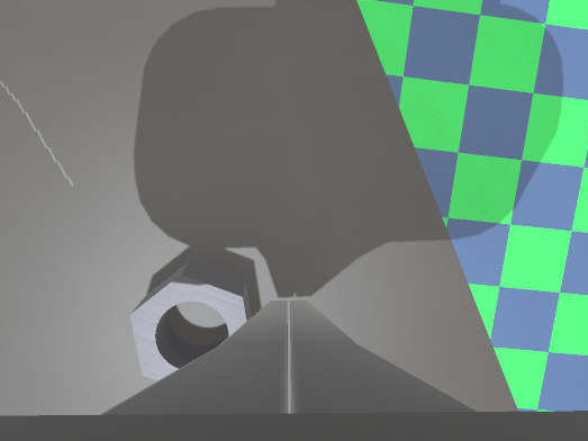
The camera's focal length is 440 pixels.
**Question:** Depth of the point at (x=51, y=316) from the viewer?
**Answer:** 16.8 centimeters

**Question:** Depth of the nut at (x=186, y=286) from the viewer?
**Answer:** 14.9 centimeters

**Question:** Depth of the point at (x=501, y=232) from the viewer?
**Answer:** 17.5 centimeters

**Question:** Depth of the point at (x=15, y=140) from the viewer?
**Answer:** 15.7 centimeters

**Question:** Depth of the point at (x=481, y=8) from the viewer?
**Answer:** 16.1 centimeters

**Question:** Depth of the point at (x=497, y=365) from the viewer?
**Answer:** 18.3 centimeters

